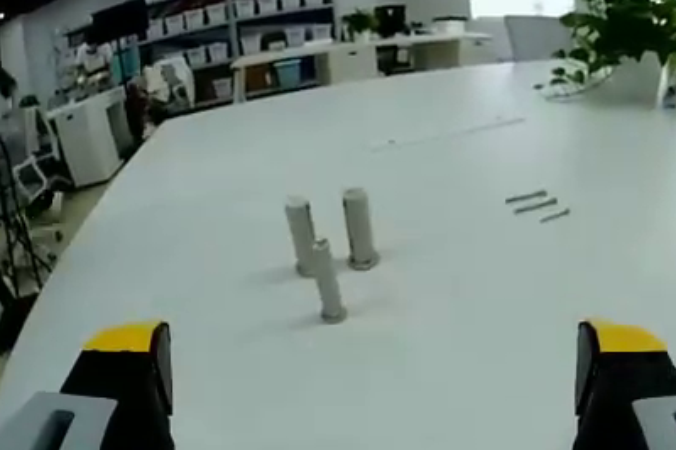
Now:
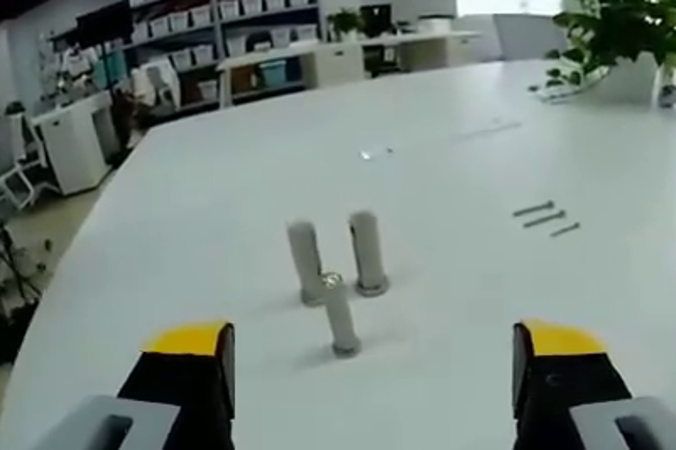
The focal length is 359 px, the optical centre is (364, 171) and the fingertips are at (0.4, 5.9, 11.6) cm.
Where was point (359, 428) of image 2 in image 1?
[340, 388]
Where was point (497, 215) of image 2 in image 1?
[492, 203]
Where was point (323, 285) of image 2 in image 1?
[312, 253]
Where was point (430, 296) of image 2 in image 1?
[418, 272]
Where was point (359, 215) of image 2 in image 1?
[350, 192]
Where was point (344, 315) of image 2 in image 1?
[331, 280]
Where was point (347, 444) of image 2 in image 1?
[327, 401]
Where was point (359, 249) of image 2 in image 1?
[351, 227]
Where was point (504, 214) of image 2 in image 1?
[497, 201]
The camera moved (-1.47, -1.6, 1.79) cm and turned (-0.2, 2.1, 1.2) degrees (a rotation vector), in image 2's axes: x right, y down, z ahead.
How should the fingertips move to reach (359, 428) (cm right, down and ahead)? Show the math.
Match in image 1: (340, 388)
Lens distortion: too large to triangulate
Depth ~ 16.2 cm
Right of the camera ~ -0.3 cm
Down from the camera ~ 14.3 cm
From the fingertips = (right, down, depth) - fingertips = (-0.3, 14.3, 16.2) - (0.4, 5.9, 11.6) = (-0.7, 8.4, 4.6) cm
Would the fingertips close on that exact spot? no
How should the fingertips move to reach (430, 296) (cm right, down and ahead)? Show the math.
Match in image 1: (418, 272)
Lens distortion: too large to triangulate
Depth ~ 25.6 cm
Right of the camera ~ 4.9 cm
Down from the camera ~ 9.5 cm
From the fingertips = (right, down, depth) - fingertips = (4.9, 9.5, 25.6) - (0.4, 5.9, 11.6) = (4.5, 3.6, 14.0) cm
Would the fingertips close on that exact spot? no
